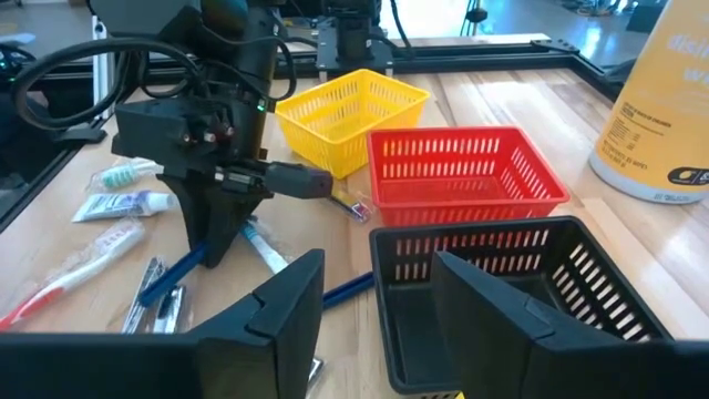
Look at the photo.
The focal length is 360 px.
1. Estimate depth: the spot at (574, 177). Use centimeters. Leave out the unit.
38.4
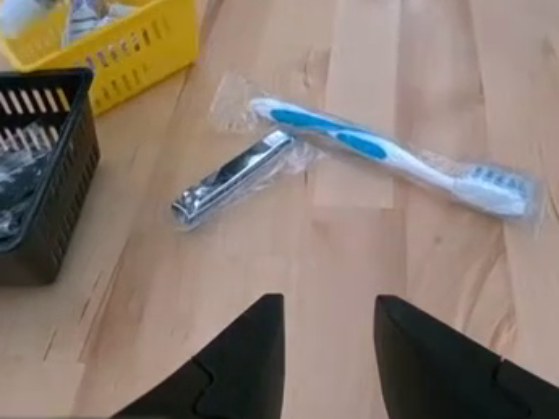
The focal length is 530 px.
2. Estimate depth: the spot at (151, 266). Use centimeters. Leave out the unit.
25.4
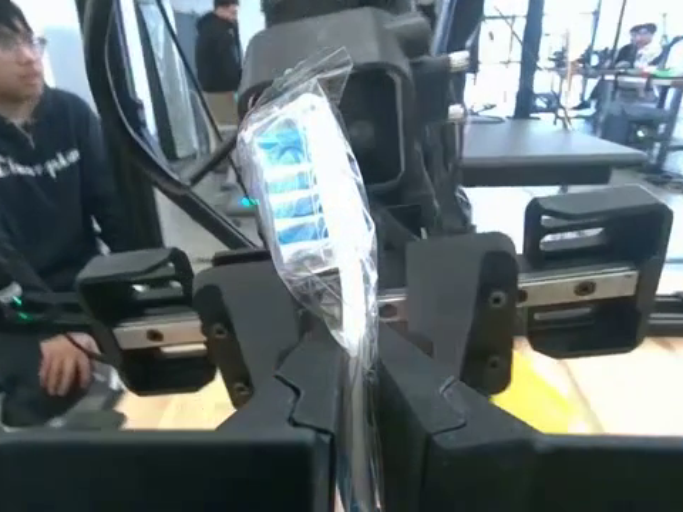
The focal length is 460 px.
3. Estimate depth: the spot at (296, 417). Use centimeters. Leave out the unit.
6.2
